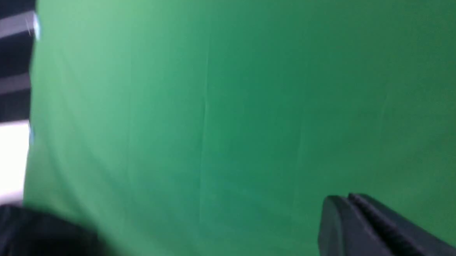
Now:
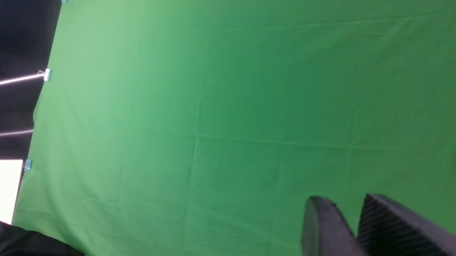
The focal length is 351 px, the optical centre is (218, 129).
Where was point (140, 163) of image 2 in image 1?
[147, 133]
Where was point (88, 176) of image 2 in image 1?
[94, 147]
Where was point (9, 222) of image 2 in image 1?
[21, 194]
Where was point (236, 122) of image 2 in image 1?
[250, 86]
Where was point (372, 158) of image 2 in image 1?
[408, 124]
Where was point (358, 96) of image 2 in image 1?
[393, 51]
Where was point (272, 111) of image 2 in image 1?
[290, 72]
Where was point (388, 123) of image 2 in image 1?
[429, 82]
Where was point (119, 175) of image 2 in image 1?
[125, 146]
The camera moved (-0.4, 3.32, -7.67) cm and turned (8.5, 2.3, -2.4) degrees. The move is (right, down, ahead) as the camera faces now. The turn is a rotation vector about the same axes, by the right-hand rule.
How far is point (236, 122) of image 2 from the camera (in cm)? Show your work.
Match in image 1: (250, 86)
Lens distortion: small
Without the rotation = (250, 86) rotated by (-8.5, -2.3, 2.4) degrees = (236, 139)
Shift in y = 139 − 122 = 17 px
Pixels from centre = 139 − 129 = 10 px
Depth = (focal length × move down − pixels from centre × move ahead) / shift = (351 × 3.32 − 10 × (-7.67)) / 17 = (1165.32 − (-76.7)) / 17 = 1242.02 / 17 = 73.1 cm
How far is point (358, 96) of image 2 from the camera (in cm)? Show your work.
Match in image 1: (393, 51)
Lens distortion: small
Without the rotation = (393, 51) rotated by (-8.5, -2.3, 2.4) degrees = (374, 112)
Shift in x = 374 − 358 = 16 px
Pixels from centre = 374 − 218 = 156 px
Depth = (focal length × move right − pixels from centre × move ahead) / shift = (351 × (-0.4) − 156 × (-7.67)) / 16 = (-140.4 − (-1196.52)) / 16 = 1056.12 / 16 = 66.0 cm
